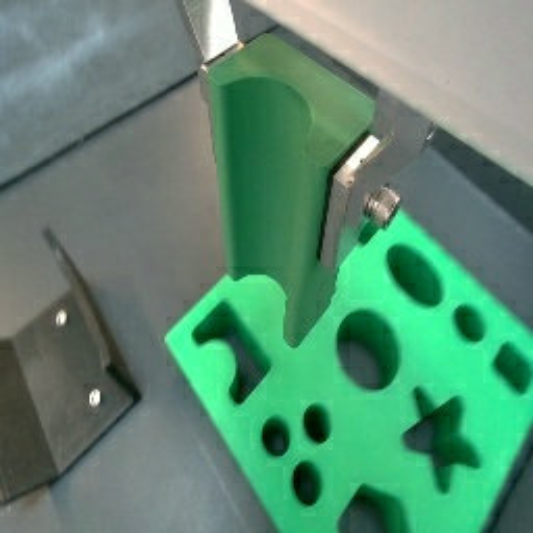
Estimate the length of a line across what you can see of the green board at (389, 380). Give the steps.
True span: about 24.3 cm
Opposite edges: (244, 469), (505, 310)
Apparent span = sqrt((505 - 244)^2 + (469 - 310)^2) = 306 px
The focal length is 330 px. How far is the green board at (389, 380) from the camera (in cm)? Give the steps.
Depth = focal length * true span / apparent span = 330 * 24.3 / 306 = 26.2 cm
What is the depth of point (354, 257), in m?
0.301
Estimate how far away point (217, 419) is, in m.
0.244
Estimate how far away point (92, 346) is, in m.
0.310
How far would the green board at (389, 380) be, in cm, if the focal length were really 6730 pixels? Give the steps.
Depth = focal length * true span / apparent span = 6730 * 24.3 / 306 = 534.4 cm
